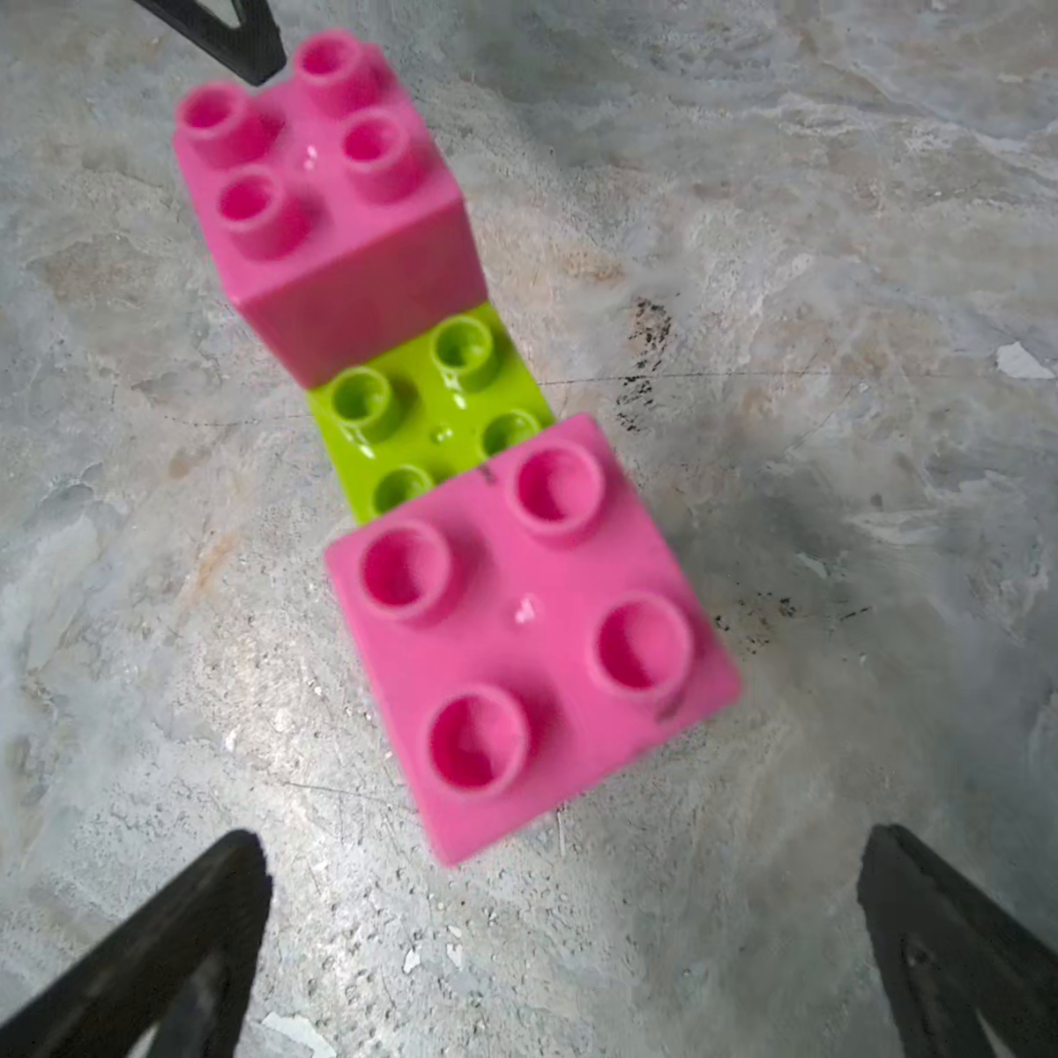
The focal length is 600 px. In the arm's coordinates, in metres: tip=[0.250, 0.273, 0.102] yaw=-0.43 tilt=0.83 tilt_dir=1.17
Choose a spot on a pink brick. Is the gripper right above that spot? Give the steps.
Pink brick: at (542, 651)
Where the gripper would land: (567, 817)
Offset right in the picture ≈ -0.001 m
Offset up in the picture ≈ 0.023 m
Picture right, in the arm's axes = (cos(yaw), sin(yaw)) = (cos(-0.43), sin(-0.43)) = (0.909, -0.417)
Picture up, in the arm's axes = (-sin(yaw), cos(yaw)) = (0.417, 0.909)
Move = offset right × picture right + offset up × picture up = -0.001 × (0.909, -0.417) + 0.023 × (0.417, 0.909) = (0.009, 0.021) m
Target = tip + move = (0.250, 0.273) + (0.009, 0.021) = (0.259, 0.294) m
Length of the move = √(0.009² + 0.021²) = 0.023 m
Lined up (within 0.02 m)? 0.023 ≥ 0.02, so no
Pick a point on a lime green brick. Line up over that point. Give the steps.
Lime green brick: at (443, 402)
Where the gripper would land: (567, 817)
Offset right in the picture ≈ -0.016 m
Offset up in the picture ≈ 0.059 m
Picture right, in the arm's axes = (cos(yaw), sin(yaw)) = (cos(-0.43), sin(-0.43)) = (0.909, -0.417)
Picture up, in the arm's axes = (-sin(yaw), cos(yaw)) = (0.417, 0.909)
Move = offset right × picture right + offset up × picture up = -0.016 × (0.909, -0.417) + 0.059 × (0.417, 0.909) = (0.010, 0.060) m
Target = tip + move = (0.250, 0.273) + (0.010, 0.060) = (0.260, 0.333) m
Length of the move = √(0.010² + 0.060²) = 0.061 m
Lined up to begin with (within 0.02 m)? 0.061 ≥ 0.02, so no
